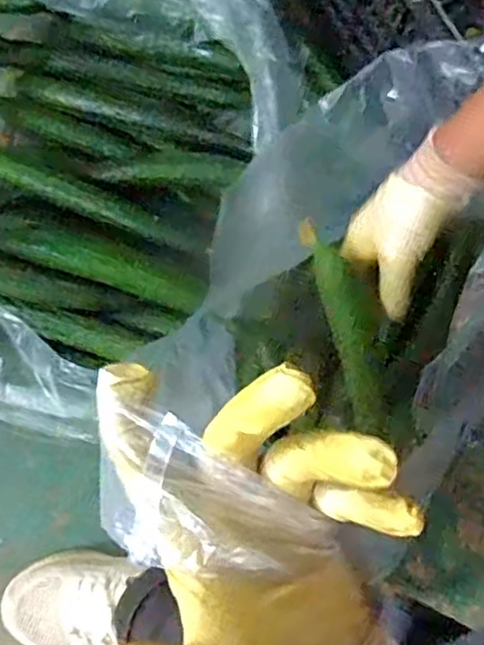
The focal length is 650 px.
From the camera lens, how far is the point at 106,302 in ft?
2.125

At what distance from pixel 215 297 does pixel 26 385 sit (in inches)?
7.24

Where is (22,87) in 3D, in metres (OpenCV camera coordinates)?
(-0.247, -0.268, 0.730)

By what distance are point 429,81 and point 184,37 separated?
0.290m

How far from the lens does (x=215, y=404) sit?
549 millimetres

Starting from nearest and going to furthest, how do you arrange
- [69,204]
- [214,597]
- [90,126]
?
[214,597], [69,204], [90,126]

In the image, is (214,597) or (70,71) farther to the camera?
(70,71)

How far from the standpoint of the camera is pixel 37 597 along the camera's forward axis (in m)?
0.674

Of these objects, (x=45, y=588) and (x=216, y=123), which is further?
(x=216, y=123)

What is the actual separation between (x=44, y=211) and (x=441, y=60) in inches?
15.52

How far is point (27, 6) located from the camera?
70.7cm

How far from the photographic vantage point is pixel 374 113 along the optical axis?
1.823 feet

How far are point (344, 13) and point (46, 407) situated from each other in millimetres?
538

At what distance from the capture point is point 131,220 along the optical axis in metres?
0.646

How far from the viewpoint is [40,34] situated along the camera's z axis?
0.737m

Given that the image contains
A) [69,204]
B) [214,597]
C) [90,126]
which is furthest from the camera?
[90,126]

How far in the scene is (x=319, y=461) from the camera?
0.809 feet

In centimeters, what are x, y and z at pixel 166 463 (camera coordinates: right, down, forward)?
(-2.9, 5.5, 26.1)

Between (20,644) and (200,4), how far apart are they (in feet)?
2.234

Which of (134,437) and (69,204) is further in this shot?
(69,204)

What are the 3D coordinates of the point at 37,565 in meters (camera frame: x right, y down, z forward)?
(-0.209, 0.249, 0.695)

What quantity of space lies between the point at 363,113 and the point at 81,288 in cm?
31.6

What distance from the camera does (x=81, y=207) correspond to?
0.638 meters
